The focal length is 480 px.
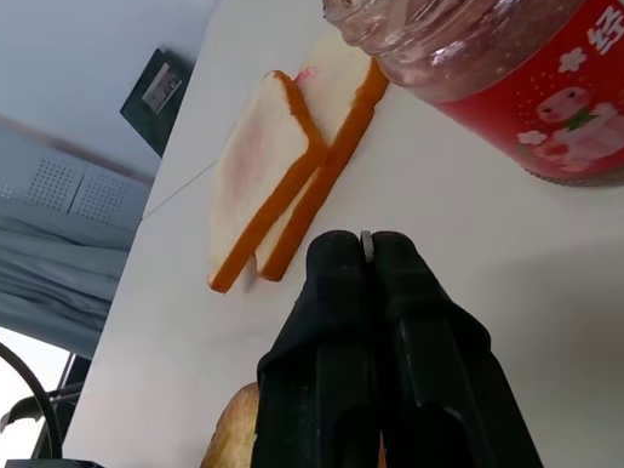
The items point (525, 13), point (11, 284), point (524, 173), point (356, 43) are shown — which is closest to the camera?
point (525, 13)

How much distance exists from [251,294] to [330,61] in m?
0.156

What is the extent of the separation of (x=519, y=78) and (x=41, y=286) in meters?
1.551

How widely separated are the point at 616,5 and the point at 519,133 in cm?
3.4

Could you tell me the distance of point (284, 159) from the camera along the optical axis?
10.72 inches

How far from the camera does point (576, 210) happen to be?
13.6cm

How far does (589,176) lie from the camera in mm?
128

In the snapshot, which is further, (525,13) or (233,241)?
(233,241)

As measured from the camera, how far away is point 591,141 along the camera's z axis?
11.6cm

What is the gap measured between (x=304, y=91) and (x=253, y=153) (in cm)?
5.4

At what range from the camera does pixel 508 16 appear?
3.67 inches

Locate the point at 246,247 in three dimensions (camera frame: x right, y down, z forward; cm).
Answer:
(-4.0, 0.8, 29.4)

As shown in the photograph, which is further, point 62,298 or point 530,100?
point 62,298

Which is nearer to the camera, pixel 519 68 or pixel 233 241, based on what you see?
pixel 519 68

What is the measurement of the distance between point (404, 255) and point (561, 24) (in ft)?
0.188

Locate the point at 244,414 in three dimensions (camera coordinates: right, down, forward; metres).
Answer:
(-0.032, 0.084, 0.224)

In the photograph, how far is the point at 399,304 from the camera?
70 mm

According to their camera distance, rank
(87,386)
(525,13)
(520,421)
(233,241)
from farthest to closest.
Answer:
(87,386) → (233,241) → (525,13) → (520,421)

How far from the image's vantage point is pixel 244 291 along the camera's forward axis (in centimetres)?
31.3

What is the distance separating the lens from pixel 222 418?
242 mm

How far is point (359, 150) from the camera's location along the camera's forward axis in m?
0.254

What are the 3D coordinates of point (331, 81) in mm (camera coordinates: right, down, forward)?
(12, -93, 286)
